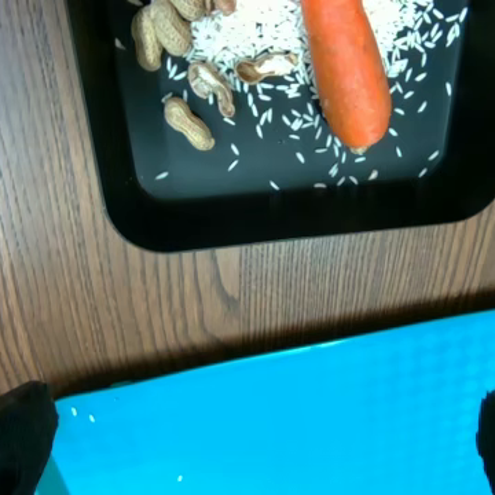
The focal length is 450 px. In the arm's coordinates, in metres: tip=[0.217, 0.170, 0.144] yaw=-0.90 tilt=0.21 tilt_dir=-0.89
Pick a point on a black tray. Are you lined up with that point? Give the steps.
Black tray: at (213, 206)
Spot straight below the gripper: (206, 187)
Gap right in the picture ≈ 0.003 m
Gap up in the picture ≈ -0.010 m
Picture right, in the arm's axes = (cos(yaw), sin(yaw)) = (cos(-0.90), sin(-0.90)) = (0.622, -0.783)
Picture up, in the arm's axes = (-sin(yaw), cos(yaw)) = (0.783, 0.622)
Move = gap right · picture right + gap up · picture up = 0.003 · (0.622, -0.783) + (-0.010) · (0.783, 0.622) = (-0.006, -0.009) m
Target = tip + move = (0.217, 0.170) + (-0.006, -0.009) = (0.211, 0.161) m
Distance to move = √((-0.006)² + (-0.009)²) = 0.011 m
Lined up (within 0.02 m)? 0.011 < 0.02, so yes
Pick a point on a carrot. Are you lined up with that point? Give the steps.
Carrot: at (347, 62)
Spot straight below the gripper: (206, 187)
Gap right in the picture ≈ 0.059 m
Gap up in the picture ≈ 0.060 m
Picture right, in the arm's axes = (cos(yaw), sin(yaw)) = (cos(-0.90), sin(-0.90)) = (0.622, -0.783)
Picture up, in the arm's axes = (-sin(yaw), cos(yaw)) = (0.783, 0.622)
Move = gap right · picture right + gap up · picture up = 0.059 · (0.622, -0.783) + 0.060 · (0.783, 0.622) = (0.084, -0.009) m
Target = tip + move = (0.217, 0.170) + (0.084, -0.009) = (0.301, 0.161) m
Distance to move = √(0.084² + (-0.009)²) = 0.084 m
Lined up (within 0.02 m)? 0.084 ≥ 0.02, so no
